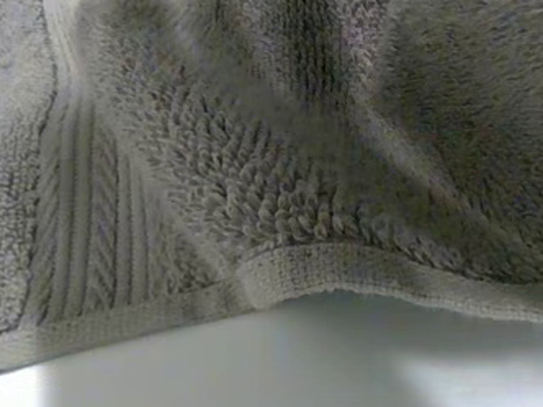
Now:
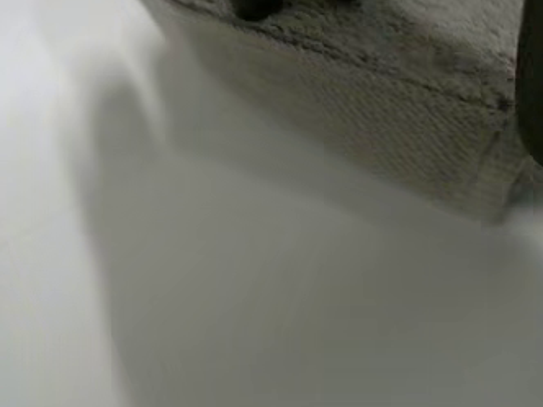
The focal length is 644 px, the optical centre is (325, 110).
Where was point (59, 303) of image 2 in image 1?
out of view
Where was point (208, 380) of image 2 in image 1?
out of view
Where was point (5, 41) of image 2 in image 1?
out of view
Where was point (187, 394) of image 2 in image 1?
out of view
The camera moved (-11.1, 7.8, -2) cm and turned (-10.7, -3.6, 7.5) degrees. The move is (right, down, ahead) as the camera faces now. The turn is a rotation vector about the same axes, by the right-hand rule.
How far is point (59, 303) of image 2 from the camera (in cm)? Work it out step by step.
Match in image 1: out of view, so can't triangulate
Depth by eye ≈ 14.6 cm
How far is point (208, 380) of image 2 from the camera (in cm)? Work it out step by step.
Match in image 1: out of view, so can't triangulate
Depth by eye ≈ 12.4 cm
